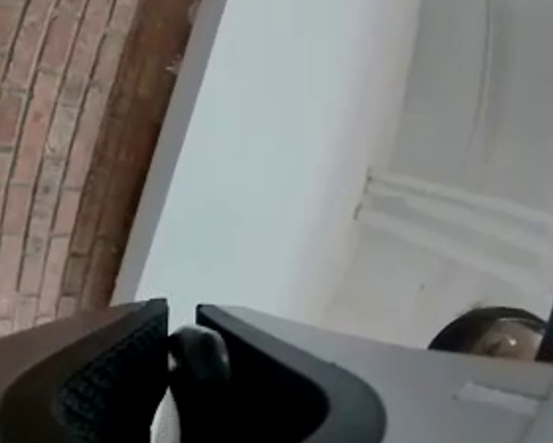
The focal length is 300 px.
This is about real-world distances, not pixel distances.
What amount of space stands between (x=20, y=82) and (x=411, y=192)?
1859 millimetres

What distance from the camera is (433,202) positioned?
1722 mm

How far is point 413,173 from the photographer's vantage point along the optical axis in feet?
6.352

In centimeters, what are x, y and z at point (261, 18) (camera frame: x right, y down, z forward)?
(-1.0, -49.6, 64.6)

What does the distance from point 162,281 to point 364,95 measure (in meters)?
1.181

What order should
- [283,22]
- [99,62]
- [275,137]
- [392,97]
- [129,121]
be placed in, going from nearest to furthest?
1. [99,62]
2. [129,121]
3. [283,22]
4. [275,137]
5. [392,97]

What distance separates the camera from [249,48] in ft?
2.140

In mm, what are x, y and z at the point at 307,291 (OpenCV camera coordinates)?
(163, 361, 1612)

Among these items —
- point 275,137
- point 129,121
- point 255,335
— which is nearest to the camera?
point 255,335

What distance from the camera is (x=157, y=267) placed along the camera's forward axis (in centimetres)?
68.5

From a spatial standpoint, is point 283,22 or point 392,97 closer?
point 283,22

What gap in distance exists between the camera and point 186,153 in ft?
2.032

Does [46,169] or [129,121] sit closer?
[46,169]

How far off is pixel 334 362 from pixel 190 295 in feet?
2.668

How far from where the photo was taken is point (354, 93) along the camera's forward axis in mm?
1246

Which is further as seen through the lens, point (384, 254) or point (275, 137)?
point (384, 254)

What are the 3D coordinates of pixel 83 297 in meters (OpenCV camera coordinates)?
(-0.503, 0.230, 0.703)

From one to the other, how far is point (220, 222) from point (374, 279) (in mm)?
1502

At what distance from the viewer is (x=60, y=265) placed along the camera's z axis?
1.995 ft

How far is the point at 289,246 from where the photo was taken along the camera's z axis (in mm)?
1226

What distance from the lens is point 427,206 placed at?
5.706 feet

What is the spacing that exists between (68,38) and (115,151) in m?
0.280

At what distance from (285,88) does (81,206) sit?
0.644m
